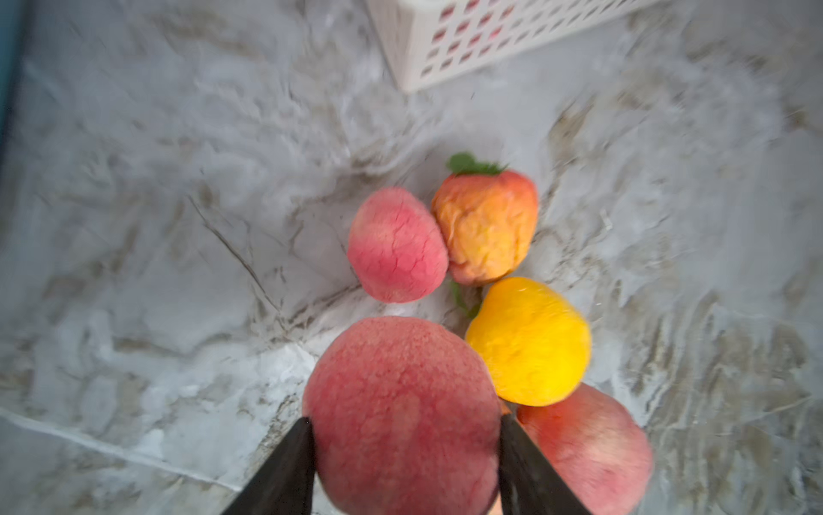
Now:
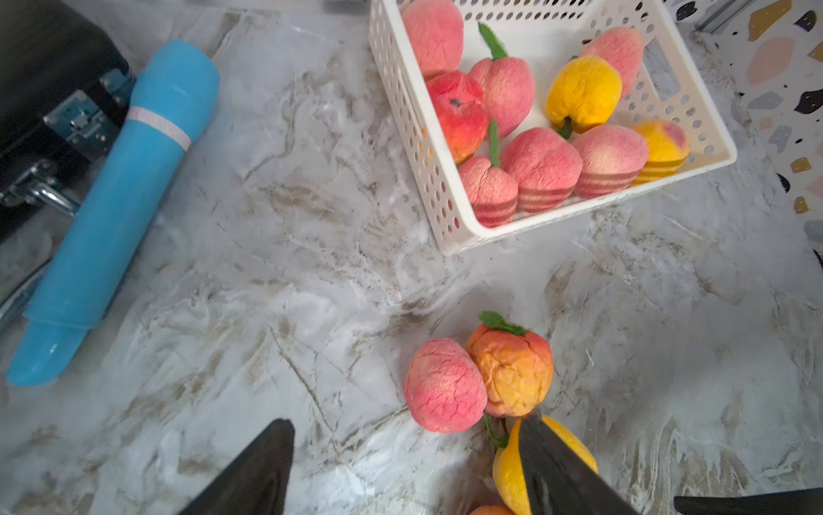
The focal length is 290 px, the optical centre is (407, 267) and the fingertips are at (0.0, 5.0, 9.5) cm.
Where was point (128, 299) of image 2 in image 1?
[16, 169]
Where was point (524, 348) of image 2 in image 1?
[494, 186]
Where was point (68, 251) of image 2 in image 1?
out of view
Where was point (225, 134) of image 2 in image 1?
out of view
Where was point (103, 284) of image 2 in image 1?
out of view
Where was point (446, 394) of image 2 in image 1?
[382, 246]
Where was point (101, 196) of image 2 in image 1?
out of view
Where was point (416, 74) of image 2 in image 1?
out of view
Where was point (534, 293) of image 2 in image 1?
[533, 140]
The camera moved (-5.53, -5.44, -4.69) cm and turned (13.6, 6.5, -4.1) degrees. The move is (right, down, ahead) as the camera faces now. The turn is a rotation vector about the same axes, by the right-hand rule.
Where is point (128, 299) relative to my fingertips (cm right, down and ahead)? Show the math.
Same point in image 1: (16, 169)
Lens distortion: small
With the camera's turn undone = (16, 169) rotated by (-13.6, -6.5, 4.1) degrees = (-53, 200)
Parallax in x = -53 - 128 = -181 px
Pixels from centre = -53 - 407 = -460 px
Depth = (focal length × move right - pixels from centre × move ahead) / parallax = (290 × (-5.53) - (-460) × (-4.69)) / (-181) = (-1603.7 - 2157.4) / (-181) = -3761.1 / (-181) = 20.8 cm
Right of the camera ≈ -20.1 cm
Down from the camera ≈ 2.1 cm
Offset = (right, down, depth) - fingertips = (-20.1, 2.1, 20.8) - (0.0, 5.0, 9.5) = (-20.1, -2.9, 11.3) cm
Would the fingertips close on that exact spot? no
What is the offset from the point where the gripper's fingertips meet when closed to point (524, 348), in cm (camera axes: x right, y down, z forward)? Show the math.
Same point in image 1: (494, 186)
Lens distortion: small, but non-square pixels can throw off triangulation
Depth ≈ 20.9 cm
Right of the camera ≈ 8.5 cm
Down from the camera ≈ 5.5 cm
Offset = (right, down, depth) - fingertips = (8.5, 5.5, 20.9) - (0.0, 5.0, 9.5) = (8.5, 0.5, 11.4) cm
Would the fingertips close on that exact spot? no
